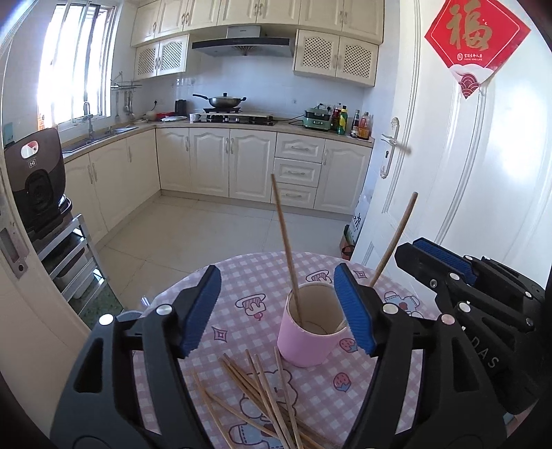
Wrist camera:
What distance separates the surface at 285,77 from the surface at 362,249?
(1) 5.9 feet
(2) 3.4 feet
-> (1)
What distance separates the surface at 256,192 from the surface at 295,121?
(1) 1.2 feet
(2) 0.6 feet
(3) 2.7 feet
(4) 0.3 feet
-> (3)
What distance separates the surface at 294,299 from the surface at 378,96?
(1) 3.2 feet
(2) 6.0 feet
-> (2)
So how far away from us is the surface at 378,96 in this picture?
(1) 1.5 feet
(2) 4.8 feet
(3) 2.7 feet
-> (2)
Quick one: depth of the surface at 362,249?
(1) 0.7 feet
(2) 1.4 feet
(3) 3.0 feet
(4) 6.5 feet
-> (3)
